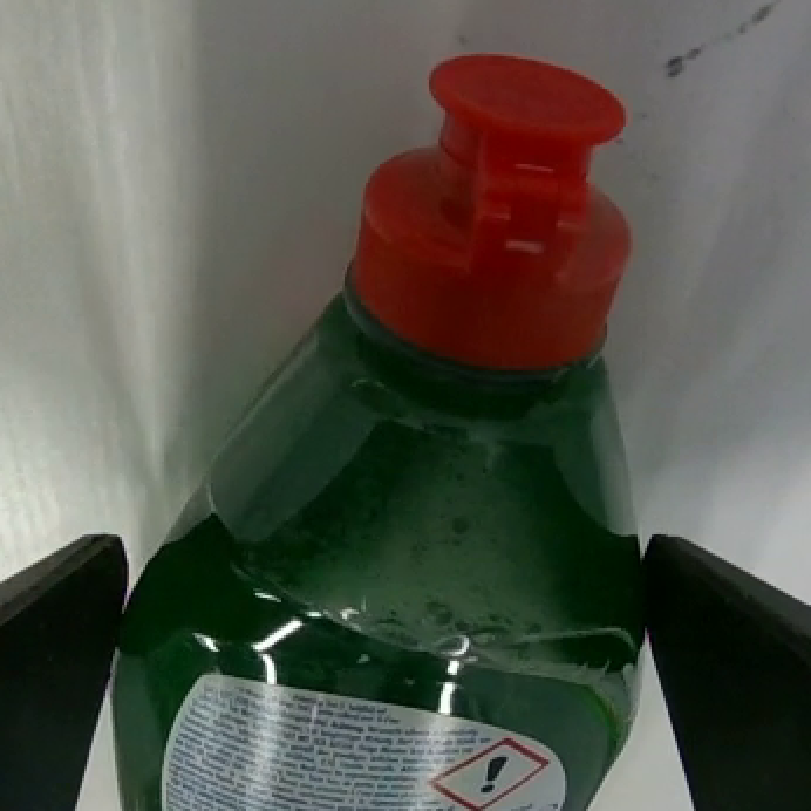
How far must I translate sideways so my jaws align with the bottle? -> right by 0.1 centimetres
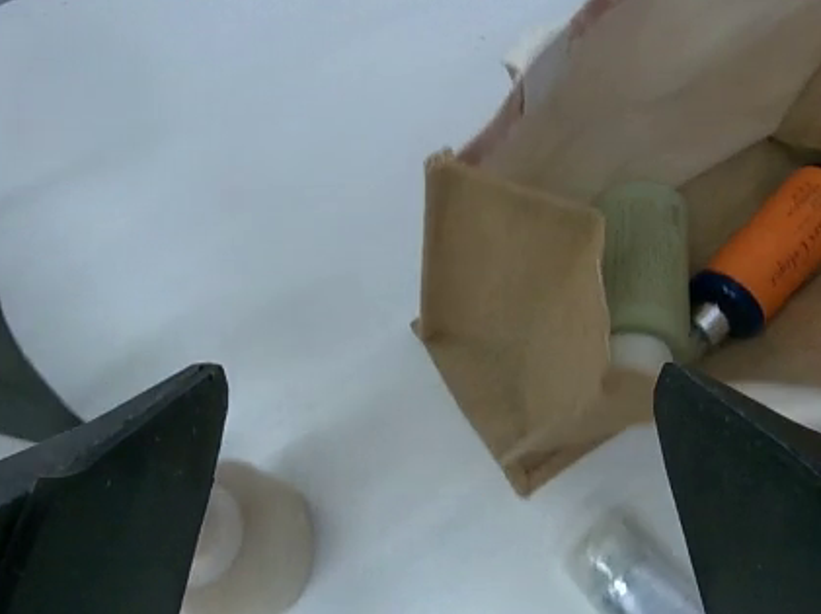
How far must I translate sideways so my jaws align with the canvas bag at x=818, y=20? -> right by 23.7 centimetres
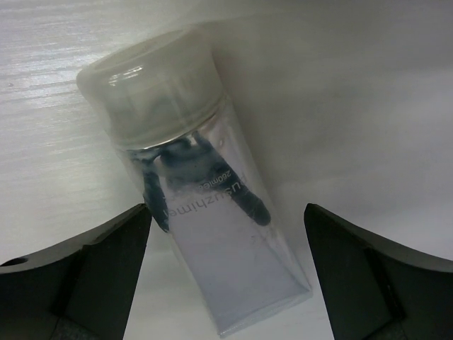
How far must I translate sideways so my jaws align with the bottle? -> left by 1.9 centimetres
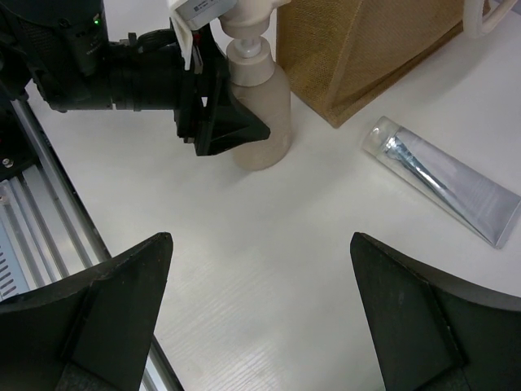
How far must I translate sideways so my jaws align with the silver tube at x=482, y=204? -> right by 26.0 centimetres
